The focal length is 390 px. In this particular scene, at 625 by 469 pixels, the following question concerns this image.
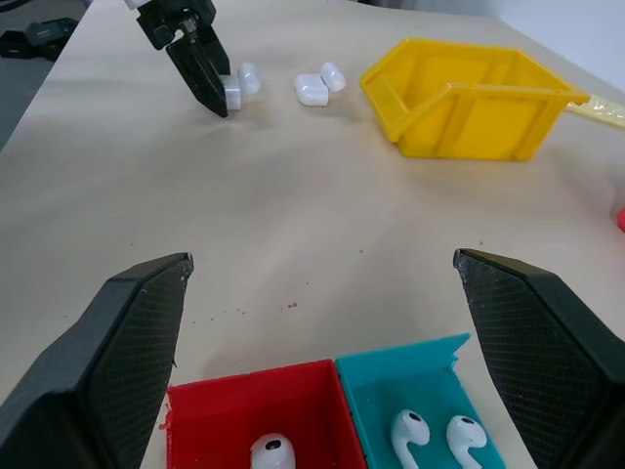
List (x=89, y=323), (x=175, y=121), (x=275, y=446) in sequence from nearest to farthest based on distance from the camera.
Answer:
(x=89, y=323) → (x=275, y=446) → (x=175, y=121)

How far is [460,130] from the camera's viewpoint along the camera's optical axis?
34.7 cm

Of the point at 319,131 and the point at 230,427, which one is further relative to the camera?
the point at 319,131

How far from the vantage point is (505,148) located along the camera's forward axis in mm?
373

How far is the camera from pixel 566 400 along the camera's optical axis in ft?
0.207

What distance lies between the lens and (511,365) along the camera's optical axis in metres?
0.078

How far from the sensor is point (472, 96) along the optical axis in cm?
32.1

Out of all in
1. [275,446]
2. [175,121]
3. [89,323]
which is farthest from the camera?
[175,121]

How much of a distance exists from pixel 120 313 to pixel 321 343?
0.505 ft

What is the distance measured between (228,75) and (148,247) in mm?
219

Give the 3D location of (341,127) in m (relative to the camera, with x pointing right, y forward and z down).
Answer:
(0.032, 0.387, -0.107)

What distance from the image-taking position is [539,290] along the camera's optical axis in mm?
72

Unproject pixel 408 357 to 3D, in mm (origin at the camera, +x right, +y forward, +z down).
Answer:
(47, 185, 58)

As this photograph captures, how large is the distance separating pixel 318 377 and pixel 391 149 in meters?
0.257

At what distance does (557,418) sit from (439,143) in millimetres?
320

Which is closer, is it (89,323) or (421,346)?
(89,323)

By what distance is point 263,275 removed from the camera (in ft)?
0.784

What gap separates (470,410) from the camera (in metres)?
0.187

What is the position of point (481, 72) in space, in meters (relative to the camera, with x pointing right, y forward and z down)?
(0.192, 0.430, -0.181)

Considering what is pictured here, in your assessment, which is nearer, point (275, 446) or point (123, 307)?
point (123, 307)

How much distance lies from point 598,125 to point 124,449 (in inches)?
23.37

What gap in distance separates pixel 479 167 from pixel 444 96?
0.288 feet

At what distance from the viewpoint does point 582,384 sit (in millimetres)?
60
